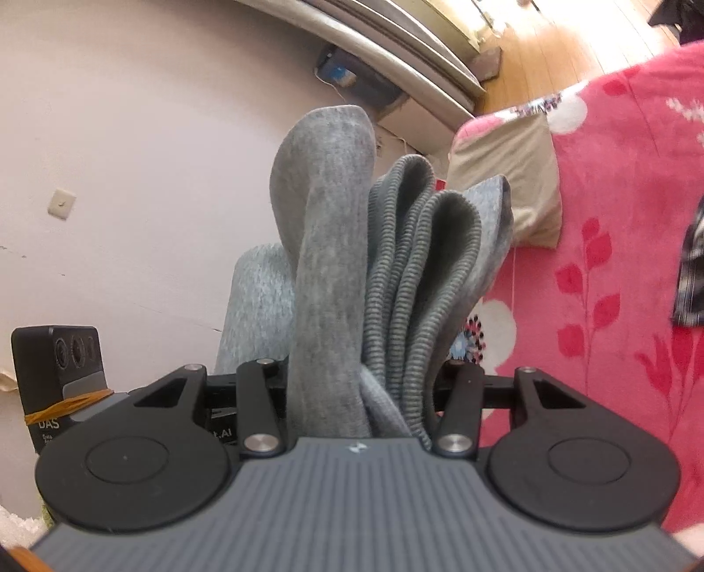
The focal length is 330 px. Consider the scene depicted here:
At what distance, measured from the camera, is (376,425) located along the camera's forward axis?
0.08 meters

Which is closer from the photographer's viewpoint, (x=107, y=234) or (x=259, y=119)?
(x=107, y=234)

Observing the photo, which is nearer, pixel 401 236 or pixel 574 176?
pixel 401 236

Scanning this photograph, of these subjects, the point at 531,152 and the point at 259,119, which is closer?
the point at 531,152

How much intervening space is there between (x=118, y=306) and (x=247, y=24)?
53.25 inches

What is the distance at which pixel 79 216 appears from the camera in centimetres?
76.8

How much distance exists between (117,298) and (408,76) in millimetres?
1431

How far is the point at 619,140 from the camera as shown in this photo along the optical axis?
0.38 metres

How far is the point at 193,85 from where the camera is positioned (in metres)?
1.04

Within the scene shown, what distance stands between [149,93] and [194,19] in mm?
471

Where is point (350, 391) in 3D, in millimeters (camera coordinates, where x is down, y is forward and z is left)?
(29, 81, 2)

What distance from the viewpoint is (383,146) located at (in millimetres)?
1502

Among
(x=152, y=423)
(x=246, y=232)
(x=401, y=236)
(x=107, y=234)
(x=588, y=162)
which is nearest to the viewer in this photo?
(x=152, y=423)

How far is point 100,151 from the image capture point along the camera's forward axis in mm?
815

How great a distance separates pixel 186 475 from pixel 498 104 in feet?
5.51

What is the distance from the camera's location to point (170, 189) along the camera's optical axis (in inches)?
38.78

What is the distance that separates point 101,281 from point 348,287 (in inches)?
42.61

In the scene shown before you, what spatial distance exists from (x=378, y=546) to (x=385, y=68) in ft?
4.98

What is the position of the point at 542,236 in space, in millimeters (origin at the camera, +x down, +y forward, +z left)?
(-70, 471, -299)

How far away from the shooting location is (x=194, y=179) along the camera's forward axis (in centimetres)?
104.3

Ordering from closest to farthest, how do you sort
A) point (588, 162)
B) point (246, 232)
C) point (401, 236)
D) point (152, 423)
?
point (152, 423) < point (401, 236) < point (588, 162) < point (246, 232)

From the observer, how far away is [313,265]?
87 millimetres

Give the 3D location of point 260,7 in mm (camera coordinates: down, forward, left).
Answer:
(-1101, 947, 393)
